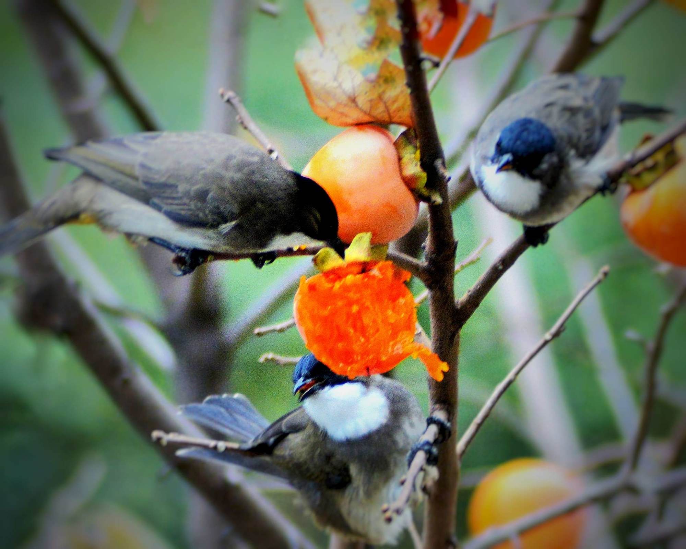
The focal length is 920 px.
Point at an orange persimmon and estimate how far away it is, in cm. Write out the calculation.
Position in the image: (360, 316)
Edges: (304, 276), (442, 377)
Span in the image = sqrt((442 - 304)**2 + (377 - 276)**2) = 171 px
Real span ~ 7.0 cm
Depth = focal length * real span / span in the image = 920 * 7.0 / 171 = 37.7 cm
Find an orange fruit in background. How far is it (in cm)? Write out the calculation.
Position in the image: (365, 185)
Edges: (338, 134), (394, 239)
Span in the image = sqrt((394 - 338)**2 + (239 - 134)**2) = 119 px
Real span ~ 4.9 cm
Depth = focal length * real span / span in the image = 920 * 4.9 / 119 = 37.9 cm
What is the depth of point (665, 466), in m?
0.466
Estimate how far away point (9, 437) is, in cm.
46.8
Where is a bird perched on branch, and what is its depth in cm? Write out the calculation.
Position in the image: (323, 444)
Edges: (155, 432), (433, 455)
Span in the image = sqrt((433 - 155)**2 + (455 - 432)**2) = 279 px
Real span ~ 12.7 cm
Depth = focal length * real span / span in the image = 920 * 12.7 / 279 = 41.9 cm
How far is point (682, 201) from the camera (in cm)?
40.9
